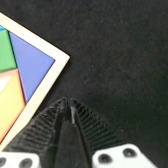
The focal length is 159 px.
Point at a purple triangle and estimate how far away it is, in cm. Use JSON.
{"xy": [30, 67], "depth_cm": 15.1}
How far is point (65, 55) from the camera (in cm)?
15.4
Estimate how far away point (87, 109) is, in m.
0.116
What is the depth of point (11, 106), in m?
0.150
